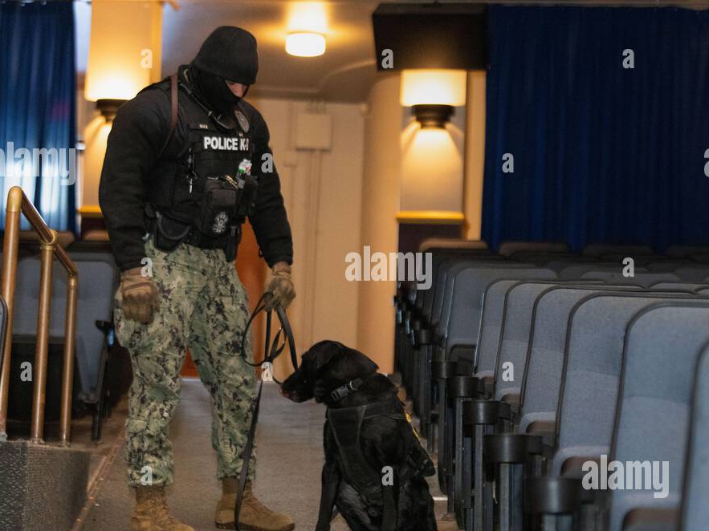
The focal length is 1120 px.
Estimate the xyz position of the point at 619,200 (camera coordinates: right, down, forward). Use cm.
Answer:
(209, -52, 878)

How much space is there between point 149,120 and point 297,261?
27.3 ft

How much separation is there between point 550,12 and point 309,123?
11.0 feet

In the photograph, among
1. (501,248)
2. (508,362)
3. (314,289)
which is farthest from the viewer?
(314,289)

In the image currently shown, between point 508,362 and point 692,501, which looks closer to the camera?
point 692,501

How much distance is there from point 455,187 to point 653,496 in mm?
7266

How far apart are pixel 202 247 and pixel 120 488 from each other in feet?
3.68

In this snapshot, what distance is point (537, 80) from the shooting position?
8.87 m

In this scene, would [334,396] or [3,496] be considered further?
[334,396]

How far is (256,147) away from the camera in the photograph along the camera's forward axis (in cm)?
351

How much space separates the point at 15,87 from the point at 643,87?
197 inches

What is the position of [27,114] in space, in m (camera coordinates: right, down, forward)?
(-2.63, -1.22, 9.16)

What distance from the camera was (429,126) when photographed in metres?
8.82

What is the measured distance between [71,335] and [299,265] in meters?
7.56

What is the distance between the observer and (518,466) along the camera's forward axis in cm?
224

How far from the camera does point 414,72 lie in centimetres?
874

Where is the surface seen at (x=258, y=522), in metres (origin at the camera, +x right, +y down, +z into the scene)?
(-0.29, 0.78, 3.39)

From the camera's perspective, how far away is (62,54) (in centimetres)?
915

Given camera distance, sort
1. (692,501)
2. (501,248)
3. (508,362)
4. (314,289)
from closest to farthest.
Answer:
(692,501)
(508,362)
(501,248)
(314,289)

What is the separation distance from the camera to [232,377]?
343cm

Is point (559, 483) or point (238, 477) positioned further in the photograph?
point (238, 477)

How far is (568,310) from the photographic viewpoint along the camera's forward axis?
2.56 metres

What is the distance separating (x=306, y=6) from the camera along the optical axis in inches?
347
